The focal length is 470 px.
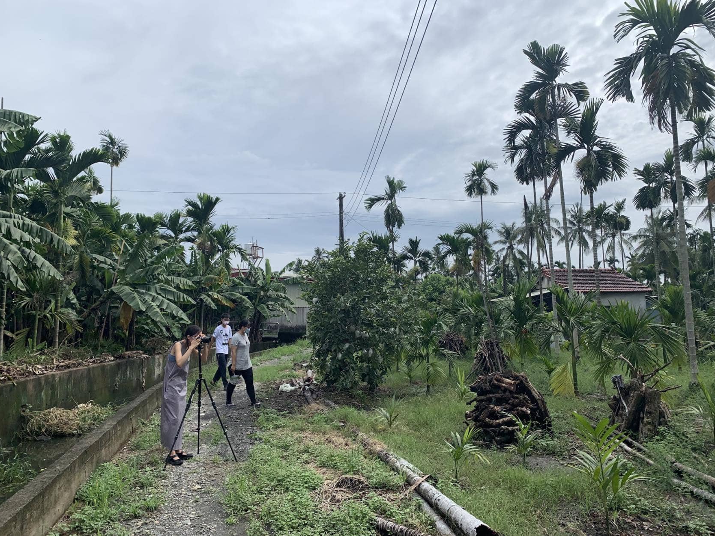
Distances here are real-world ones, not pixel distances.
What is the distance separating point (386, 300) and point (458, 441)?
17.2 feet

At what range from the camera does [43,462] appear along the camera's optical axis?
6.71 m

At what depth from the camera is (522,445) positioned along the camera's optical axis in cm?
649

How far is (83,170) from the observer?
1183cm

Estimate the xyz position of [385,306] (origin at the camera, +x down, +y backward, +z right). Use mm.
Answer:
(895, -10828, 643)

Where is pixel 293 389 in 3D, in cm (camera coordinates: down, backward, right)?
(299, -1156, -157)

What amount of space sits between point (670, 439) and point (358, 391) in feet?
19.9

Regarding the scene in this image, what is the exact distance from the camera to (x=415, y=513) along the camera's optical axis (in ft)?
14.5

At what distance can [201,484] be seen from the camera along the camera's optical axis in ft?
18.1

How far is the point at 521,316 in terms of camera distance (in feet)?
39.9

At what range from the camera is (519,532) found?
4141 millimetres

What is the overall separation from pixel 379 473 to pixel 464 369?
31.0 feet

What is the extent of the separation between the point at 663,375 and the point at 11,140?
42.7 ft

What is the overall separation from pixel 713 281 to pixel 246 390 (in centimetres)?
3314

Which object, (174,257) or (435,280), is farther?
(435,280)

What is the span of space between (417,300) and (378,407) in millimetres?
3063

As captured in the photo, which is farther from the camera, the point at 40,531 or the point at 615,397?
the point at 615,397

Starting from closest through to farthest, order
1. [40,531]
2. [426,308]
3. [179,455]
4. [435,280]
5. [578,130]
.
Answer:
[40,531] → [179,455] → [426,308] → [578,130] → [435,280]

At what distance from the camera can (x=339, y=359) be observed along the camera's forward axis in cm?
1047

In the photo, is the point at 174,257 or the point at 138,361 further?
the point at 174,257

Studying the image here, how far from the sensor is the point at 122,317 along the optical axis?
1397 cm

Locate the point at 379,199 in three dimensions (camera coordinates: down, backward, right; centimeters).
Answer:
(-418, -2861, 133)

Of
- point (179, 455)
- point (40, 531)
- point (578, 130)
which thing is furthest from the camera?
point (578, 130)
